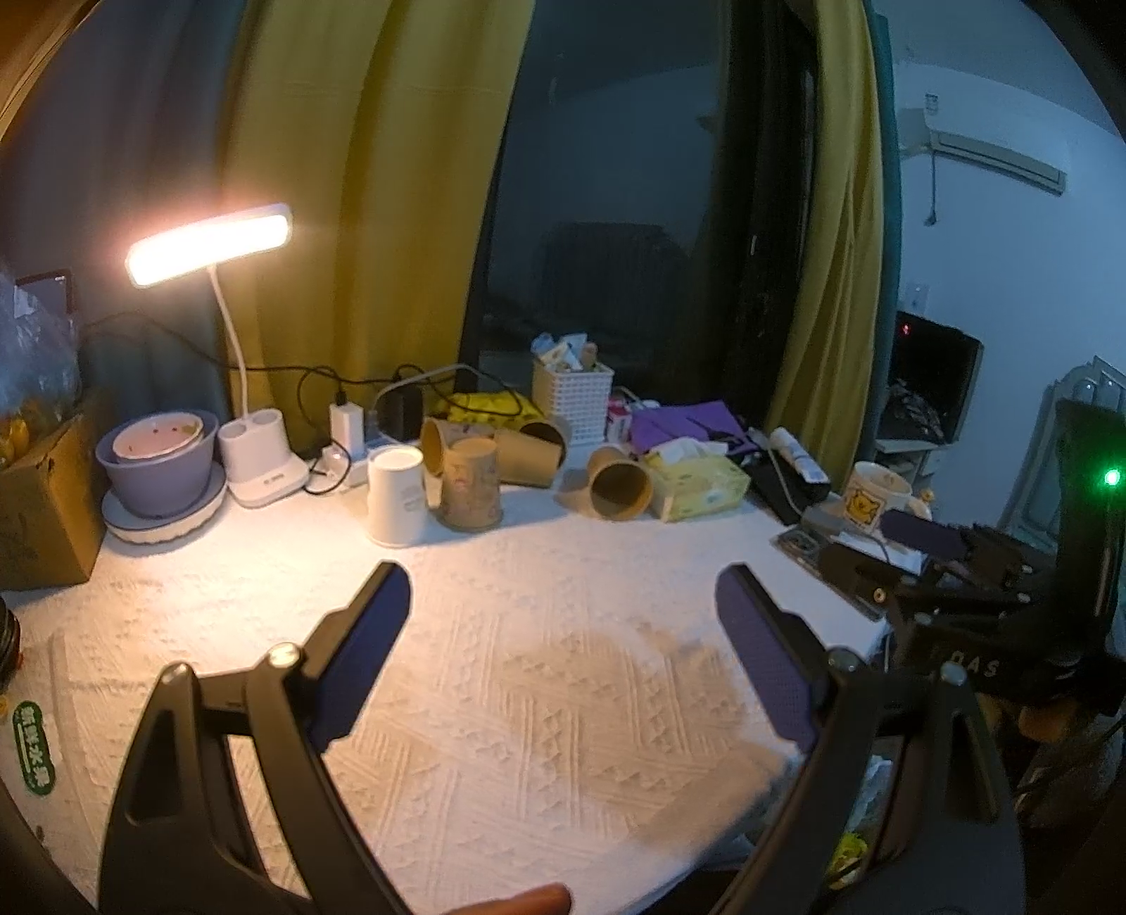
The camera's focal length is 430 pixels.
need width of the tissue box @ (x=694, y=487)
I need it in inches. Say it as you would aloud.

three inches

Quick one: depth of the desk lamp @ (x=264, y=471)? I need it in inches. Say it as you would aloud.

seventeen inches

Which is nearest the camera out of the white embossed cloth @ (x=564, y=716) and the tissue box @ (x=694, y=487)?

the white embossed cloth

